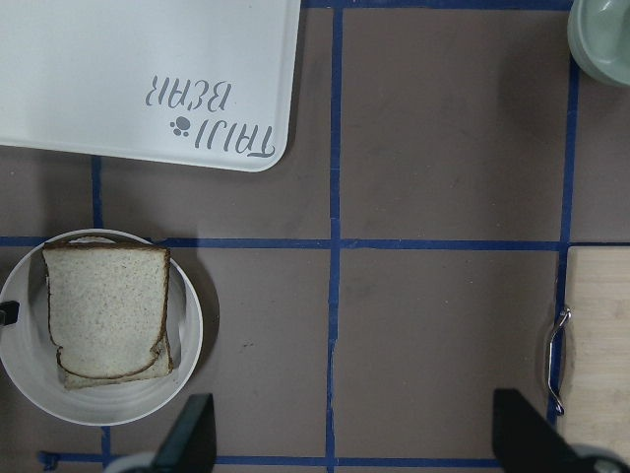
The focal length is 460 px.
What's the forward offset of the wooden board seen at (596, 386) from the fingertips along the tool axis (cm)?
=> 30.4 cm
Looking at this frame, should the TCP go left to align with the plate seen at (27, 349)? (Y/N)
=> Y
Is the bread seen at (108, 290) less than 20 cm from where the fingers end? (Y/N)
=> N
In this wrist-cam shot, is the wooden board seen at (596, 386) on the left or the right side of the fingers?
=> right
Suppose you drive the end effector forward by 40 cm. Would you still come up short of the plate seen at (27, 349)? (Y/N)
=> N
